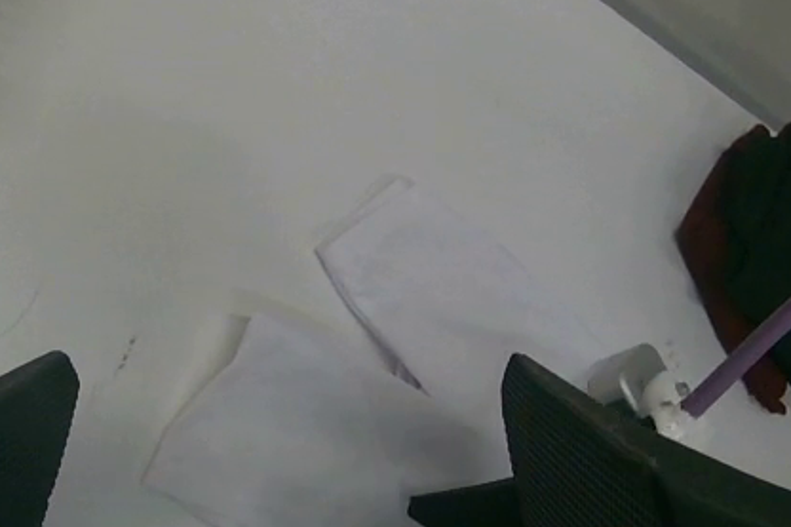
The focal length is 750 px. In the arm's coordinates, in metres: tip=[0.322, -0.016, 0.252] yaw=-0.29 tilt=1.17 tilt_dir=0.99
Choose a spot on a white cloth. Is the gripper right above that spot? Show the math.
White cloth: at (447, 301)
Going straight down, the gripper lands at: (5, 399)
Offset right in the image ≈ 0.280 m
Offset up in the image ≈ 0.074 m
Image right, in the arm's axes = (cos(yaw), sin(yaw)) = (cos(-0.29), sin(-0.29)) = (0.958, -0.286)
Image up, in the arm's axes = (-sin(yaw), cos(yaw)) = (0.286, 0.958)
Move = offset right · image right + offset up · image up = 0.280 · (0.958, -0.286) + 0.074 · (0.286, 0.958) = (0.289, -0.009) m
Target = tip + move = (0.322, -0.016) + (0.289, -0.009) = (0.611, -0.025) m
Distance to move = √(0.289² + (-0.009)²) = 0.289 m
Lined up (within 0.02 m)? 0.289 ≥ 0.02, so no
